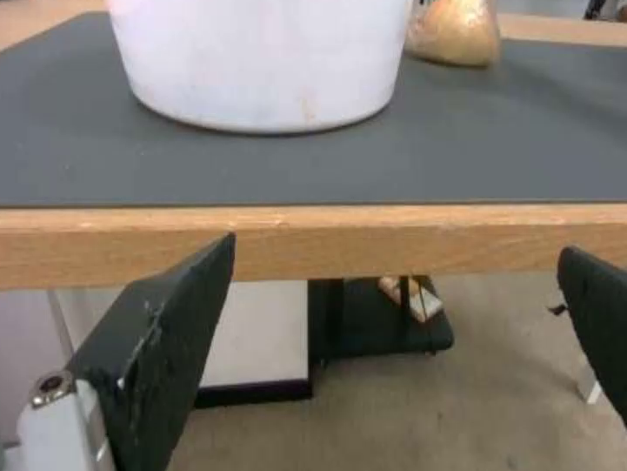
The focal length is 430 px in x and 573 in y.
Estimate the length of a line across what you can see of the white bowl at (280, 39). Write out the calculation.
Real size ≈ 18.4 cm
Edge pixels: (116, 39), (403, 39)
Apparent size = 403 - 116 = 287 px
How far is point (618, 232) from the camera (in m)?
0.248
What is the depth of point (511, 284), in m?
1.625
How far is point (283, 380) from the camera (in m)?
1.129
